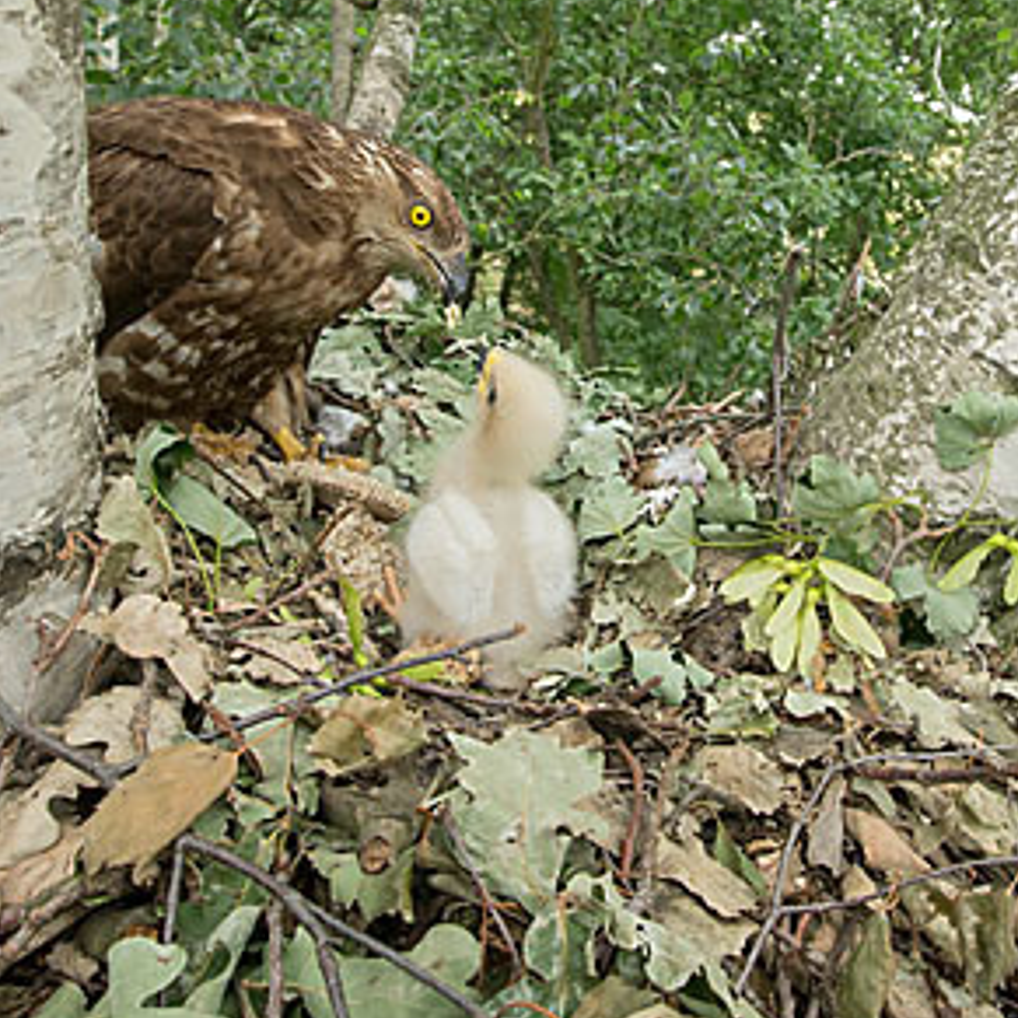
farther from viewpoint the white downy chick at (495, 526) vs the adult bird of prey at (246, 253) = adult bird of prey
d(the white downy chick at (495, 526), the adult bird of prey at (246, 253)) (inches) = 11.1
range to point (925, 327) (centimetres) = 57.8
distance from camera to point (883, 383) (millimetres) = 588
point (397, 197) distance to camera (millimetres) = 885
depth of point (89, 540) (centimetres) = 46.1
